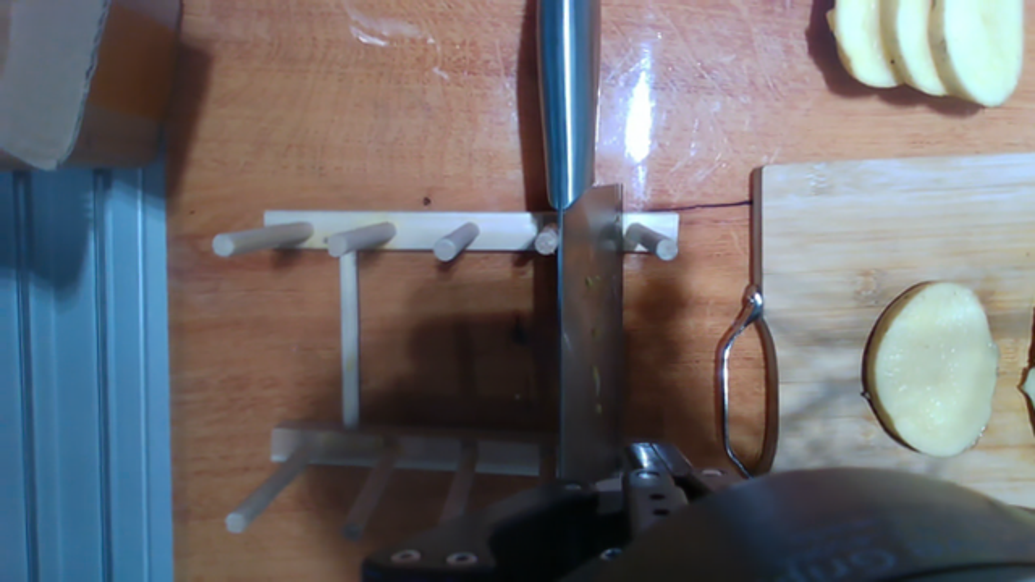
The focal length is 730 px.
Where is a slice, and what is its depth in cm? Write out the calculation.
Pixel: (932, 353)
Edges: (917, 451), (945, 283)
Size in pixels = sqrt((945 - 917)^2 + (451 - 283)^2) = 170 px
Physical size ≈ 8.3 cm
Depth = focal length * physical size / size in pixels = 730 * 8.3 / 170 = 35.6 cm
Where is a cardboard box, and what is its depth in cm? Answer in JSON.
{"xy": [88, 49], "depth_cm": 25.4}
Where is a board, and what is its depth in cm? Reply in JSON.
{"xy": [875, 227], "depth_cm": 36.5}
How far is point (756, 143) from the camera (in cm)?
37.9
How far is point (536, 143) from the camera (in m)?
0.38
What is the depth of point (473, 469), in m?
0.36
